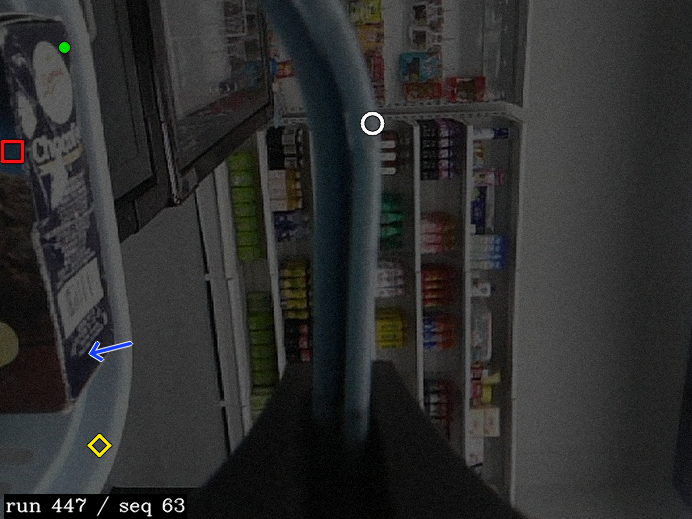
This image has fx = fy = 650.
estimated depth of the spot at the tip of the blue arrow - 21.7 cm
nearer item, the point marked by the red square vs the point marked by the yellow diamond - The point marked by the red square
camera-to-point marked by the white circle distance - 8.7 cm
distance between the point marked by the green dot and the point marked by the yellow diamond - 14.0 cm
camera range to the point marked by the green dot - 20.3 cm
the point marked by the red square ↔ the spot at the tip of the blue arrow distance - 7.2 cm
